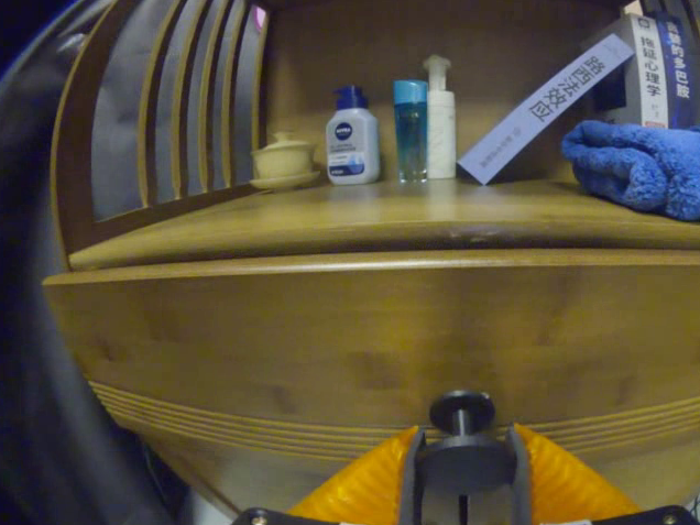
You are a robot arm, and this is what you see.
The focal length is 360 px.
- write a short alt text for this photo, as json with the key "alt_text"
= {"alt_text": "a gripper in front of a wooden drawer, with bottles, a lidded cup, books and a blue fluffy cloth on the shelf above"}
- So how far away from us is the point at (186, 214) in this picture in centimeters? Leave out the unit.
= 33
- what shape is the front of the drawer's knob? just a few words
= round, like a disc
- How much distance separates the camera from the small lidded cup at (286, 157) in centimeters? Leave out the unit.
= 42
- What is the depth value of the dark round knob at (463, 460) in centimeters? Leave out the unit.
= 9
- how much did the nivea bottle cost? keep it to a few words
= can't tell from the photo
